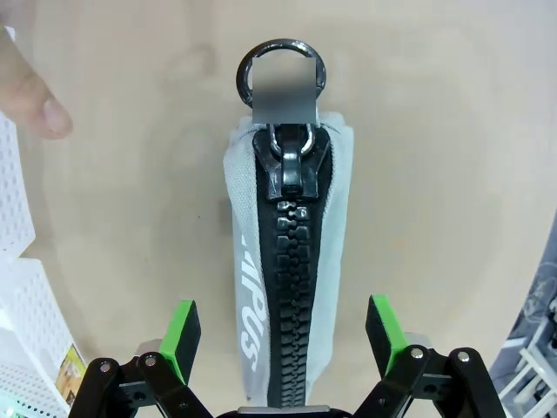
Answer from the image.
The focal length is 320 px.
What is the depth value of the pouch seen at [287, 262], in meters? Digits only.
0.131
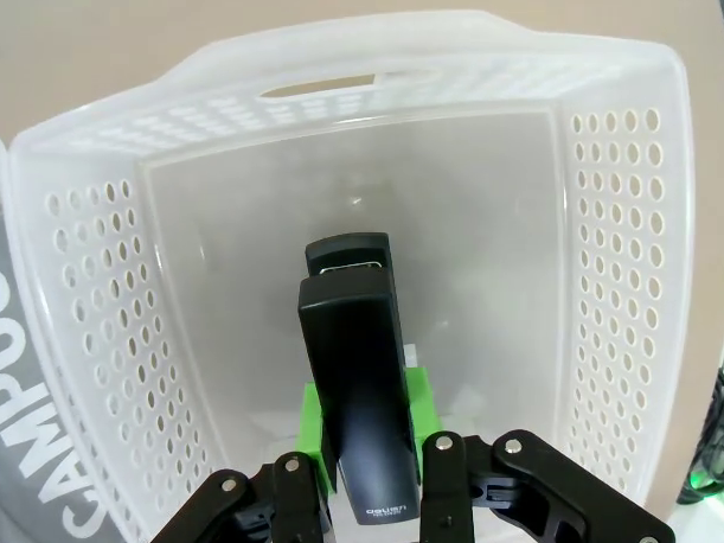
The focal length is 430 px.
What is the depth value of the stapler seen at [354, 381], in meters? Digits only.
0.121
